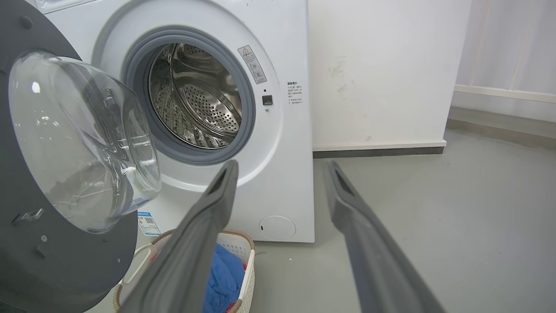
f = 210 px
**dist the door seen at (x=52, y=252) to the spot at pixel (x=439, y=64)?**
1.270 metres.

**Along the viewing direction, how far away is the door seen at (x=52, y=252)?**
0.215 metres.

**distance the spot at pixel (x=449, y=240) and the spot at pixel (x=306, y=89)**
0.665 metres.

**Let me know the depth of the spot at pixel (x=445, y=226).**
0.701 metres.

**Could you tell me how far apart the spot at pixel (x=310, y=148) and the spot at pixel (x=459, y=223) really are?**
0.624 metres.

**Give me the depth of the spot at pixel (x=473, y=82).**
1.313 metres.

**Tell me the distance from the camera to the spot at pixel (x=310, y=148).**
0.512 metres.

